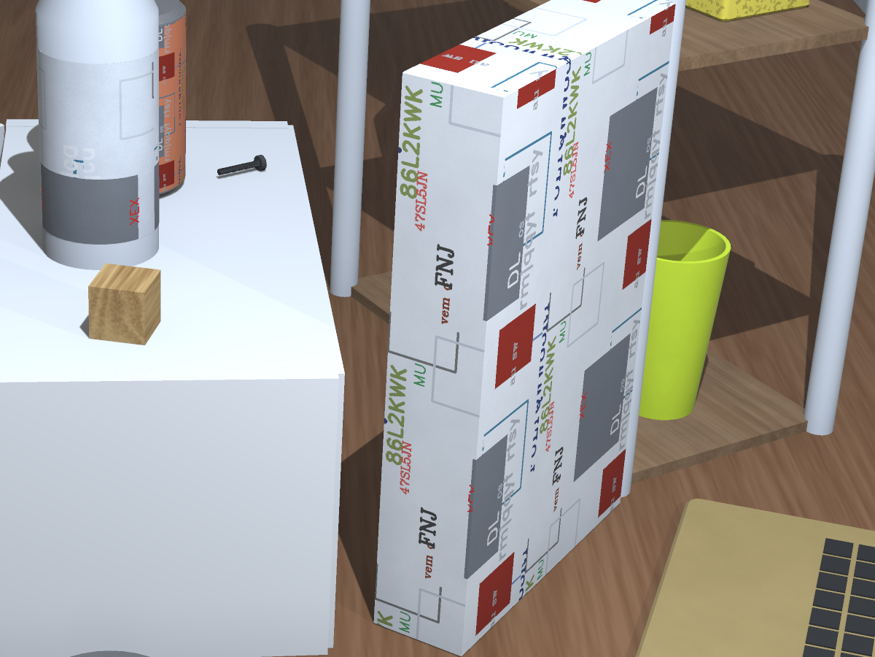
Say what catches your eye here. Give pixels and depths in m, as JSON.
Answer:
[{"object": "bolt", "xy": [257, 163], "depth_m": 1.228}, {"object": "cup", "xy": [681, 316], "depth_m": 1.262}]

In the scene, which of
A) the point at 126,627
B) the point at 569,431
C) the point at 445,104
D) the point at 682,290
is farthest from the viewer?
the point at 682,290

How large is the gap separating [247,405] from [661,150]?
292 mm

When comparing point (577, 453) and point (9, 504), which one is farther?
point (577, 453)

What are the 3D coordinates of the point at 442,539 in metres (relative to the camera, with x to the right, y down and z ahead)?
(0.002, 0.109, 1.044)

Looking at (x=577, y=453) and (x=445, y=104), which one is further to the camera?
(x=577, y=453)

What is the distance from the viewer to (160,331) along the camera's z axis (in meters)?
1.027

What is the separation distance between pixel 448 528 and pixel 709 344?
1.431 ft

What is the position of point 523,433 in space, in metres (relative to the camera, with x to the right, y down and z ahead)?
(0.045, 0.055, 1.059)

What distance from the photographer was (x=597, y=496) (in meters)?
1.181

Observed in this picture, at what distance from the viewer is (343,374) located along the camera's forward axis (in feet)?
3.271

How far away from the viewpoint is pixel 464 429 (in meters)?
1.011

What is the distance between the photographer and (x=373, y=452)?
4.124ft

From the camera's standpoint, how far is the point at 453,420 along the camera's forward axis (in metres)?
1.013

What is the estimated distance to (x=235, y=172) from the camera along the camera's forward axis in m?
1.228

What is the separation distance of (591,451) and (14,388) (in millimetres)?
345

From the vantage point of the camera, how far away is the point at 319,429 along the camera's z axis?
3.287ft

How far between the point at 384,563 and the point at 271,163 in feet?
0.967
